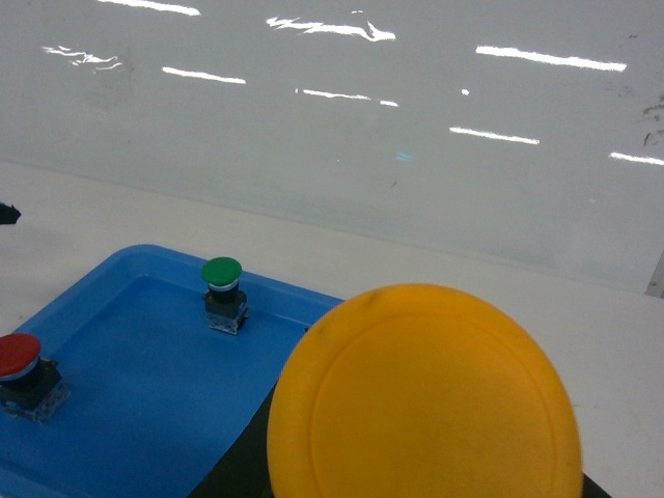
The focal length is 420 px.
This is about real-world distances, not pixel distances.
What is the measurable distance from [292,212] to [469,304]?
0.559 metres

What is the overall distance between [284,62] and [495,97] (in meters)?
0.274

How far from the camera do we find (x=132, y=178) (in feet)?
2.185

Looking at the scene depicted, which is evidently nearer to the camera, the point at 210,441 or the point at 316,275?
the point at 210,441

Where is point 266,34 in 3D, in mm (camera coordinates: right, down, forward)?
(-95, -296, 541)

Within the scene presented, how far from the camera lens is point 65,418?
345 mm

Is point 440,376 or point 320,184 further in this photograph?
point 320,184

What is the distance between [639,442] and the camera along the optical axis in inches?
14.76

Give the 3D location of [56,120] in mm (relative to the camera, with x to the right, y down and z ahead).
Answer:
(-454, -225, 666)

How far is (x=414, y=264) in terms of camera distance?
543 millimetres

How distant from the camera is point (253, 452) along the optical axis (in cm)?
7.3

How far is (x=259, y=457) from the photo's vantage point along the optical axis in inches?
2.83

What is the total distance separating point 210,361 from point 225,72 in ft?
1.310

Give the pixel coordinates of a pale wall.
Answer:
[415, 156]

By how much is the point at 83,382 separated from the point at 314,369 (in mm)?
389

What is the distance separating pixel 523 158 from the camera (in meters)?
0.524

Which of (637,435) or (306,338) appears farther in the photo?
(637,435)

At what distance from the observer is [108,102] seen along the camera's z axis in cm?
63.3
